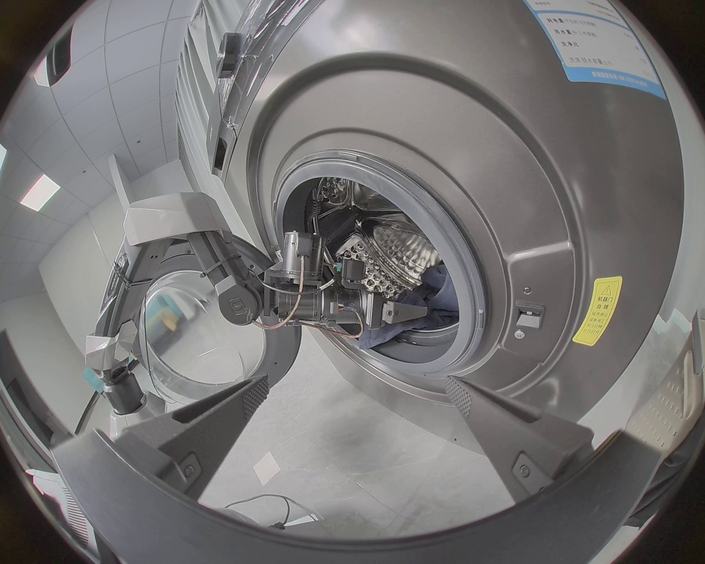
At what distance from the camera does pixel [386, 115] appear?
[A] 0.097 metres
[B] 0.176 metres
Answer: A
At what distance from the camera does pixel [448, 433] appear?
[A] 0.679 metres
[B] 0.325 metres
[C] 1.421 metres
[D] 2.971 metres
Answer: B
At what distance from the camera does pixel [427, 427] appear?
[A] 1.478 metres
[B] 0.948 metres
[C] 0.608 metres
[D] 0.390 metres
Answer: D
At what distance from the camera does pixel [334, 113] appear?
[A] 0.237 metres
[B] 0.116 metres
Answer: B
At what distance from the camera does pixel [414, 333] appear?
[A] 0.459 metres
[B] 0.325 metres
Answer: B
